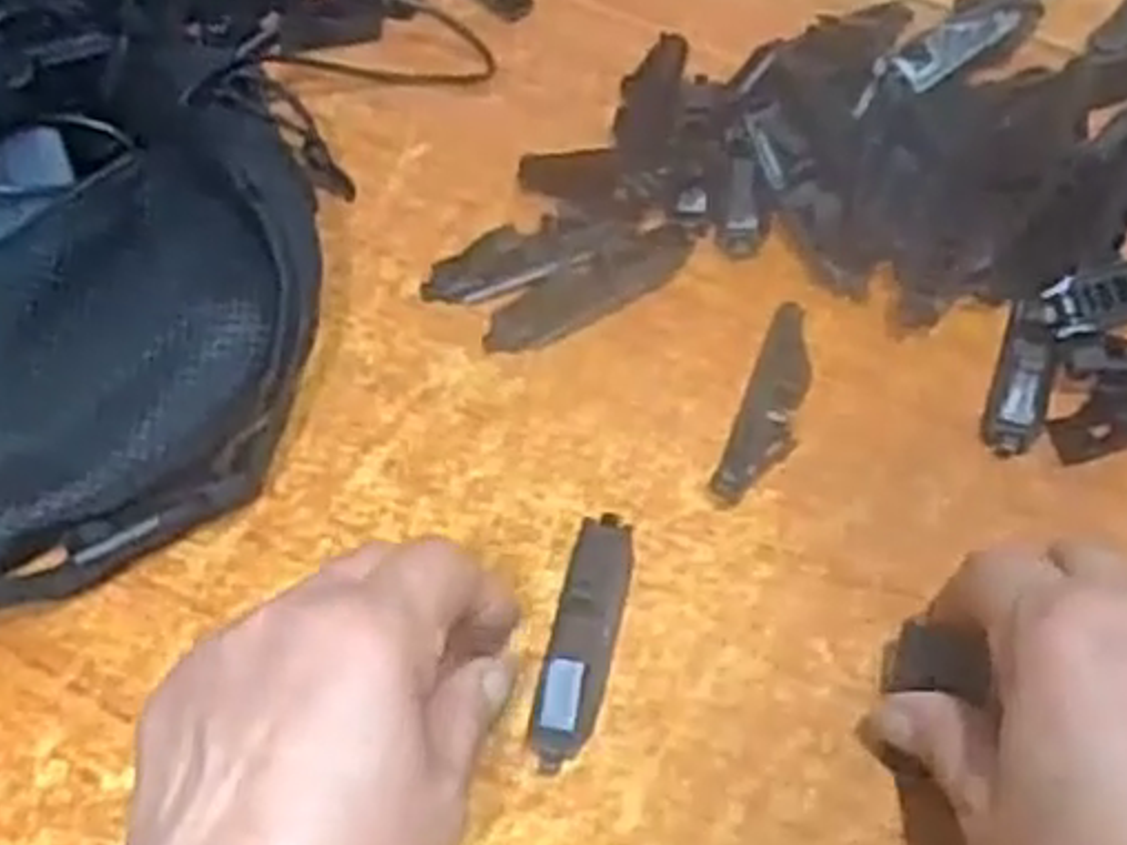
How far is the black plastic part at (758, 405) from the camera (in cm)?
49.1
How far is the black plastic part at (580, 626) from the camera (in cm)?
44.1
